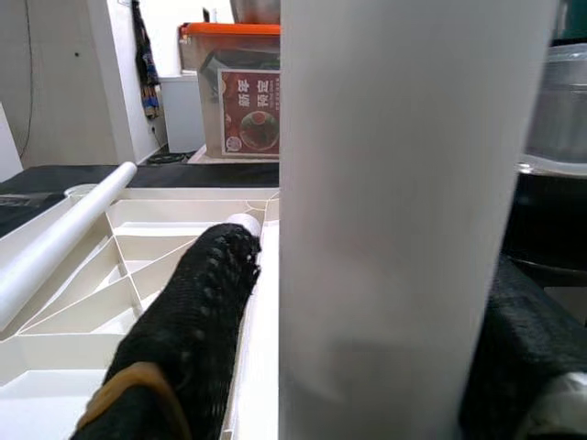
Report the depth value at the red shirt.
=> I can't spot any red shirt.
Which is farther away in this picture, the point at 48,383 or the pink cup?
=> This photo doesn't show any pink cup.
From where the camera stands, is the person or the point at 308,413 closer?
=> There isn't a person in this view.
